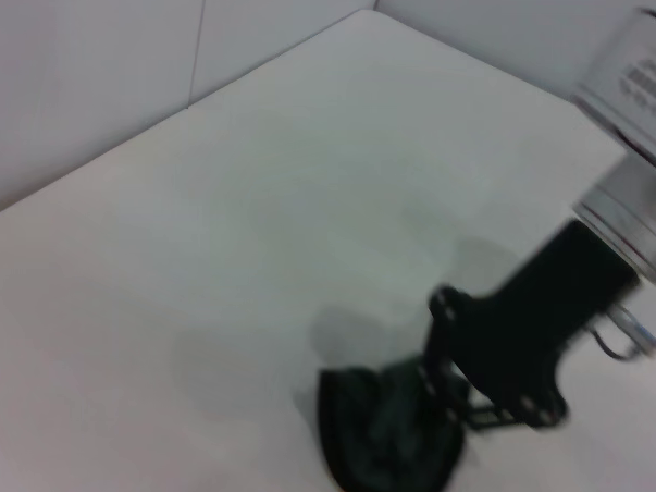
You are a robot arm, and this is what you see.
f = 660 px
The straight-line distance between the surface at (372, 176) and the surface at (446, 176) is 7.9 cm.
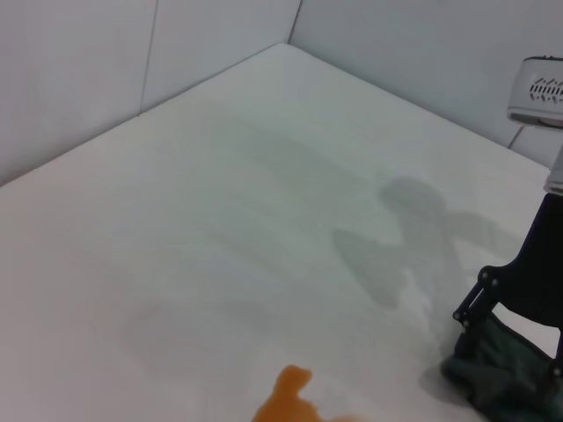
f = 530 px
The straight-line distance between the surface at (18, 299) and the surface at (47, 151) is 17.1 cm.
